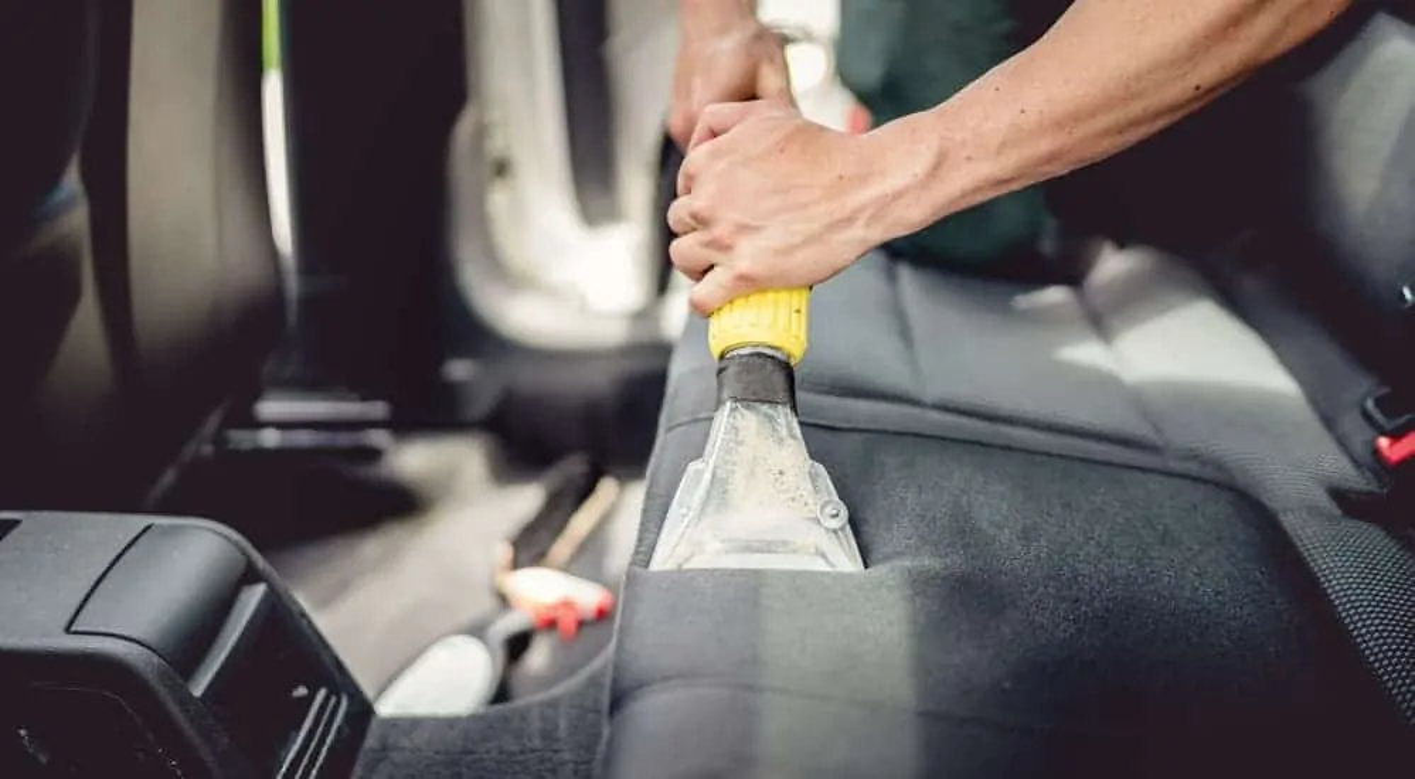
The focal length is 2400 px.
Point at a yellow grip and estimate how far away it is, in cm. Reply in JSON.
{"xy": [762, 323], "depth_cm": 122.7}
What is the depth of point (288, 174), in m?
1.777
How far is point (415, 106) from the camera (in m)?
1.803
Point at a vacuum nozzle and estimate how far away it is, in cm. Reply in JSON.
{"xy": [757, 458], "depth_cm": 118.0}
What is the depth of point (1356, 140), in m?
1.404
